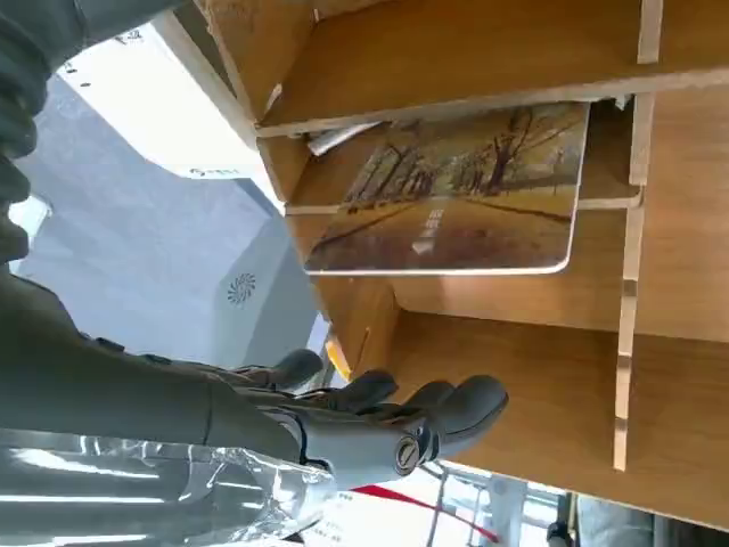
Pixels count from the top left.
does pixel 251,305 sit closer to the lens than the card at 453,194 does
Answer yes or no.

No

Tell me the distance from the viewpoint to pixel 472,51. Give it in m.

0.120 m

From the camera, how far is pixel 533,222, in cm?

9.2 cm

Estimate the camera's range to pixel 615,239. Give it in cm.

16.6 cm

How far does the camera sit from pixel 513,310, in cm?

20.4 cm

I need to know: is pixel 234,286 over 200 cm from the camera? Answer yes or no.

No

